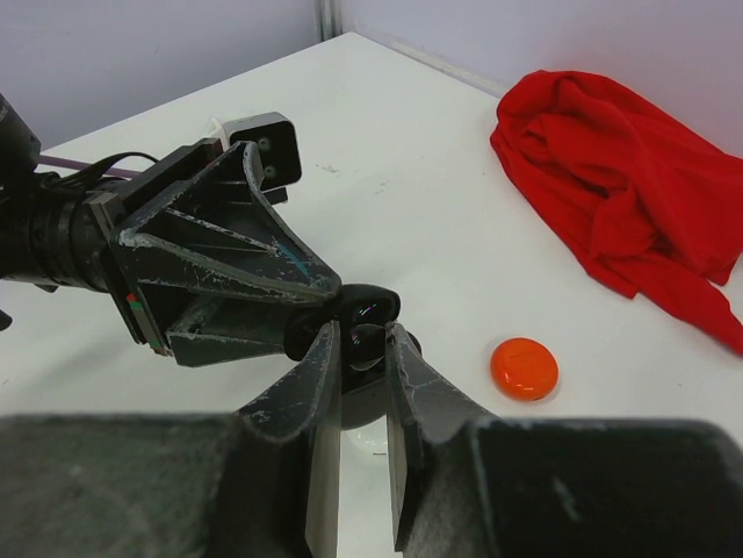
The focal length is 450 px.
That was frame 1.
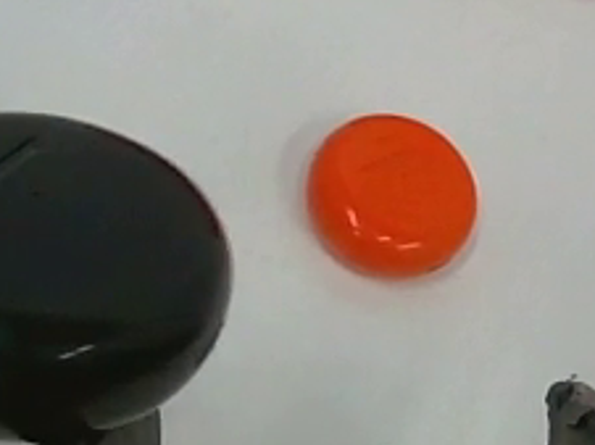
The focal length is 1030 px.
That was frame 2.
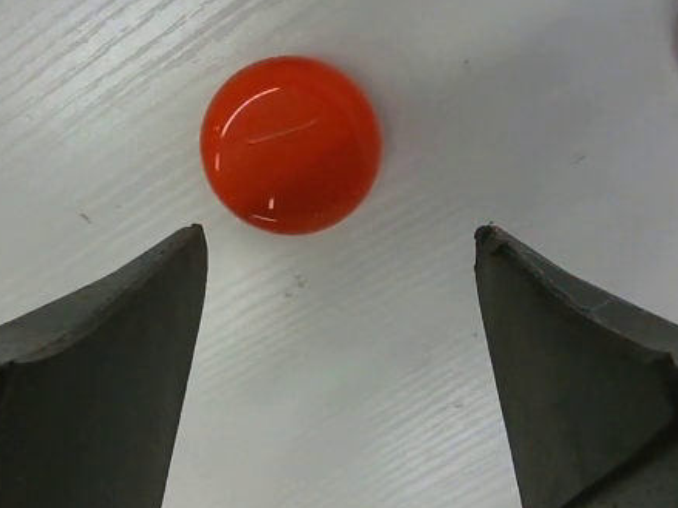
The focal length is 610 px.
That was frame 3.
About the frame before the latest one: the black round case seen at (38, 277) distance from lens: 112 mm
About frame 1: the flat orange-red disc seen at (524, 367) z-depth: 329 mm
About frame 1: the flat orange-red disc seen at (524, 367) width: 49 mm
